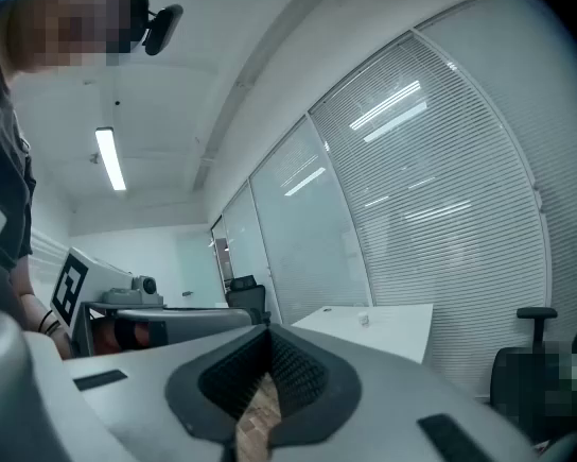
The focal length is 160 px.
(1) Is pixel <397, 127> or is pixel <297, 185> the farther one from the camera?
Solution: pixel <297, 185>
(2) Check the photo: how much farther is pixel <188, 115> than pixel <386, 272>, in m?
Solution: 0.84
(3) Distance from camera: which is greater, pixel <272, 281> or pixel <129, 255>?
Solution: pixel <129, 255>
(4) I'd like to know the distance between pixel <397, 127> and pixel <297, 185>. [m]
Solution: 0.86
(5) Would pixel <361, 183> be more than 0.7 metres from the camera in this shot? Reply YES or NO.
Solution: YES
(6) Pixel <272, 281> to pixel <129, 255>, how far, in m?
Solution: 2.73
